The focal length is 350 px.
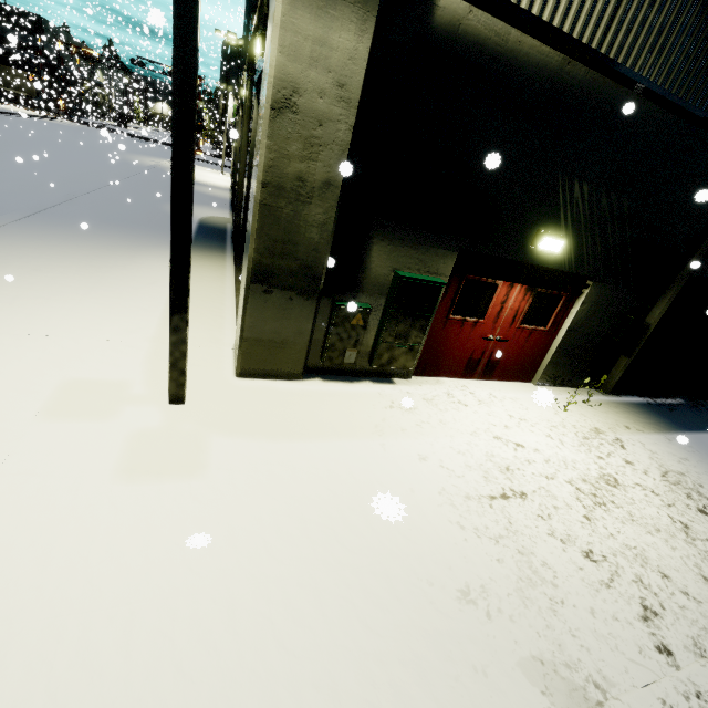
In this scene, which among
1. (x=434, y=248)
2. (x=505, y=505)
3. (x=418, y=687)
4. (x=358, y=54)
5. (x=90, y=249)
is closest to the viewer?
(x=418, y=687)

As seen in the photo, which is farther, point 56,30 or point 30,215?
point 56,30

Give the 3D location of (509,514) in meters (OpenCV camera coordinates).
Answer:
(1.78, 1.84, 4.05)

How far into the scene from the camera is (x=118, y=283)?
22.6 feet

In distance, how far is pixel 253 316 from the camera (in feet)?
15.4

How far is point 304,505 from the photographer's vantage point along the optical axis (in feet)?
11.5

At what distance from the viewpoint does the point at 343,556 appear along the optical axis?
311 centimetres

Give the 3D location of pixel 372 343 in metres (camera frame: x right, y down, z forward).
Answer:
(0.29, -0.17, 5.71)

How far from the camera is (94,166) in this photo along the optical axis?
20.3m

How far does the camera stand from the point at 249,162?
9.73 m

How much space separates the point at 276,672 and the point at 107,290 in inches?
262

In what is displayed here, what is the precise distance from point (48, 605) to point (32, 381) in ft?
9.09

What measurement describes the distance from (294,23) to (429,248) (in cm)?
293

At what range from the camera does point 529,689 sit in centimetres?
258

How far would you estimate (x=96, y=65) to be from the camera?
67125 millimetres

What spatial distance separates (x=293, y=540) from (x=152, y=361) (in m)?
3.30

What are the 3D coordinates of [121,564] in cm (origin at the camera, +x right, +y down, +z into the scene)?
(-174, 157, 264)

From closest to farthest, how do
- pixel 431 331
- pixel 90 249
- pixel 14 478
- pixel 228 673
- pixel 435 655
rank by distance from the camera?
pixel 228 673 < pixel 435 655 < pixel 14 478 < pixel 431 331 < pixel 90 249

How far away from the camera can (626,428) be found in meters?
6.74

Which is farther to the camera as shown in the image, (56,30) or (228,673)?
(56,30)

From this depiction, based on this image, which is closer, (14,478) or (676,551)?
(14,478)

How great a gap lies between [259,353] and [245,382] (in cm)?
47

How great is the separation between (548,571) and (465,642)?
1.29m
